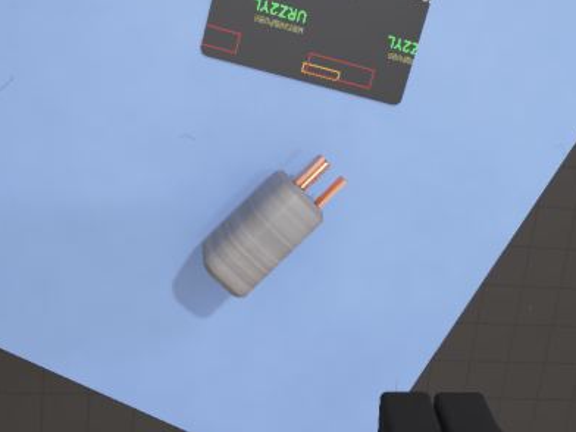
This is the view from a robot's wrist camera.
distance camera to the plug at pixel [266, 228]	24.1 centimetres
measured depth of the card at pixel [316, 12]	25.2 centimetres
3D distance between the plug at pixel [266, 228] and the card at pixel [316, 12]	8.8 centimetres
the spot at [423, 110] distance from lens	27.2 centimetres
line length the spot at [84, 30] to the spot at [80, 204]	6.9 centimetres
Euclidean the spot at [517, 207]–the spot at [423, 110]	6.5 centimetres
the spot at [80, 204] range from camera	25.8 centimetres
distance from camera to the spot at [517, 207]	29.2 centimetres
